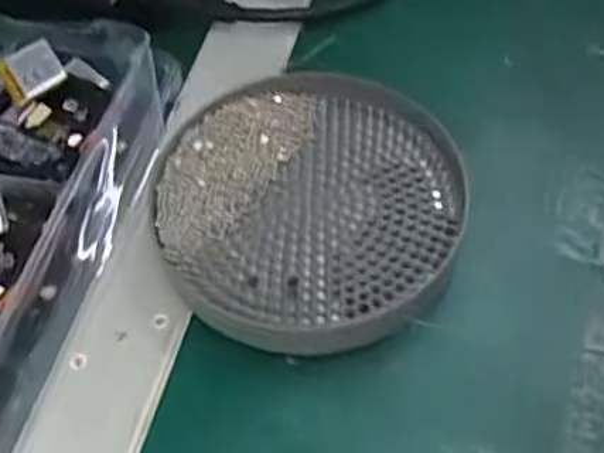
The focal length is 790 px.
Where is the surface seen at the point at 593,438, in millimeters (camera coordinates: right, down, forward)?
(91, 66, 248)

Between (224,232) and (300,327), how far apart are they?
4.8 cm

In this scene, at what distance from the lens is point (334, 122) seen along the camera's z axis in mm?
317

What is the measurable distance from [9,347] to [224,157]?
4.04 inches

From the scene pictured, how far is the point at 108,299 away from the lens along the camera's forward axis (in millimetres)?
281

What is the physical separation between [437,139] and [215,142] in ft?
0.283

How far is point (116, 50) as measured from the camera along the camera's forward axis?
33.2 centimetres

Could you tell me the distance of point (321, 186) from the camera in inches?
11.90

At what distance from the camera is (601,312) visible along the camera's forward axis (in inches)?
10.75

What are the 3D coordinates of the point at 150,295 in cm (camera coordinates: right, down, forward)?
(-5.4, 2.4, 28.2)

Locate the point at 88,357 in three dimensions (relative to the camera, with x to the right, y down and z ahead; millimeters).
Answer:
(-74, 45, 275)

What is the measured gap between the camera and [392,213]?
293mm

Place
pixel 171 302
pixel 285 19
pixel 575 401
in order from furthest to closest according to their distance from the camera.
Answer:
pixel 285 19, pixel 171 302, pixel 575 401

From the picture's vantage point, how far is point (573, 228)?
0.290m

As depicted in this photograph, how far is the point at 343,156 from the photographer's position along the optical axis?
309 mm

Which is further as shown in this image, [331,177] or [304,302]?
[331,177]

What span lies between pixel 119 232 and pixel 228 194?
4.2 centimetres

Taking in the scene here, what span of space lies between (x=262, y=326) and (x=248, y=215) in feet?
0.150

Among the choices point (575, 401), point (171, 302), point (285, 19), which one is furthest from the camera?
point (285, 19)

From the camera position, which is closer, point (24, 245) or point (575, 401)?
point (575, 401)

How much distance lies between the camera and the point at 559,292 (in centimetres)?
27.7

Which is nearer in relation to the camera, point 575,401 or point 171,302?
point 575,401

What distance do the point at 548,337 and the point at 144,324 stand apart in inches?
5.50
